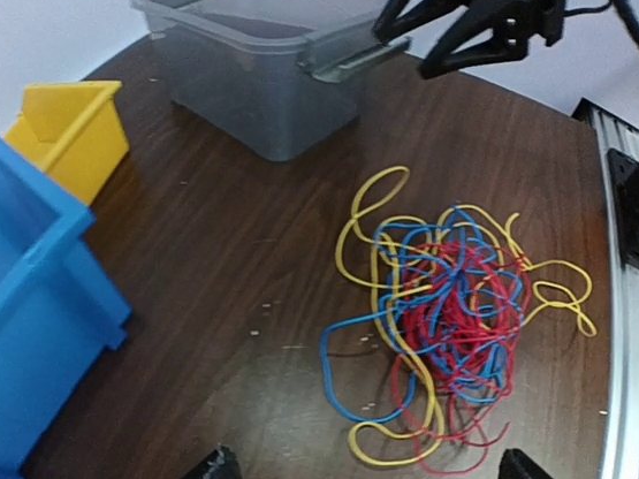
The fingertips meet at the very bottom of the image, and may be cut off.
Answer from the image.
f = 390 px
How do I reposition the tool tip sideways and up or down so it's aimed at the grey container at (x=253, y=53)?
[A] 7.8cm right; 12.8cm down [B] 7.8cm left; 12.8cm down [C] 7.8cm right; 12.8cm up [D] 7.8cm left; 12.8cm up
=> D
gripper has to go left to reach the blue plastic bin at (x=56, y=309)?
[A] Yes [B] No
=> A
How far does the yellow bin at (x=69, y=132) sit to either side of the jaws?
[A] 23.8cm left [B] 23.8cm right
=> A
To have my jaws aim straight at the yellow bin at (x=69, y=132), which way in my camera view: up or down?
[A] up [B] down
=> A
